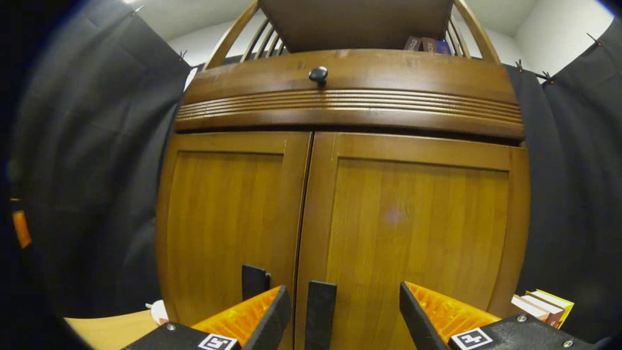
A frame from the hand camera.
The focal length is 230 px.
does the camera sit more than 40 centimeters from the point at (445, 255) no
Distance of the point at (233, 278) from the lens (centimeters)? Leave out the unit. 29.1
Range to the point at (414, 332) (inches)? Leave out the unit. 3.7
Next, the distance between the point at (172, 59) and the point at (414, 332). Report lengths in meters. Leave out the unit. 1.653
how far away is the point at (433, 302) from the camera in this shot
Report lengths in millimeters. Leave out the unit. 102
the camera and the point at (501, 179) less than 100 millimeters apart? no
